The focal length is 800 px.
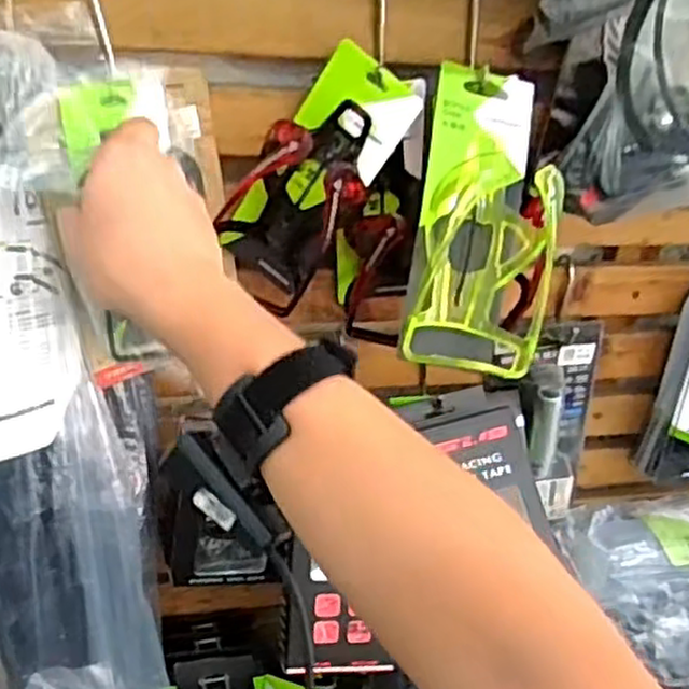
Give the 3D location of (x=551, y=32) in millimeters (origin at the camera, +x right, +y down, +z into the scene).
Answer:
(130, -186, 575)

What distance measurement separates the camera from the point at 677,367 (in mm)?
767

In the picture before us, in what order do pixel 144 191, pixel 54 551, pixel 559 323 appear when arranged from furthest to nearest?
1. pixel 559 323
2. pixel 54 551
3. pixel 144 191

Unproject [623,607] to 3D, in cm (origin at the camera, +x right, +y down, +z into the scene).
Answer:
(26.9, 25.4, 74.2)

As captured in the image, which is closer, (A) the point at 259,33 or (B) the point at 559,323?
(A) the point at 259,33

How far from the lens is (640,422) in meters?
0.801

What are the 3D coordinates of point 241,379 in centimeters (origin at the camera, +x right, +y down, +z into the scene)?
(-4.6, 1.8, 36.2)

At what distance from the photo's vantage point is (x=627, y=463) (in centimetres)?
82.2

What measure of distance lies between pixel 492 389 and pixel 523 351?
0.216 m

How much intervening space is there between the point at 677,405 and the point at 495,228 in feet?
1.084

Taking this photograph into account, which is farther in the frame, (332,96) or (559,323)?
(559,323)

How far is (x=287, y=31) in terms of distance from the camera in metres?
0.586

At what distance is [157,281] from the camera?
1.280 feet

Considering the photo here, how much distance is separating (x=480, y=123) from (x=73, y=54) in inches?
10.19

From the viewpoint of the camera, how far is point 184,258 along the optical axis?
405 millimetres

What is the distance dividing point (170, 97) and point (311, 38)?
10.3cm

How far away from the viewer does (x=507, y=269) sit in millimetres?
539

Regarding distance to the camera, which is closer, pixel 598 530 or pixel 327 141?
pixel 327 141

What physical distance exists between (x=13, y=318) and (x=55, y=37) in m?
0.167

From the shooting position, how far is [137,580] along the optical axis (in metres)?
0.619

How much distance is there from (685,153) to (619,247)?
167 millimetres

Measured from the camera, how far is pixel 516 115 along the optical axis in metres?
0.583

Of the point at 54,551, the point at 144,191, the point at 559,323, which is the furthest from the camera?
the point at 559,323
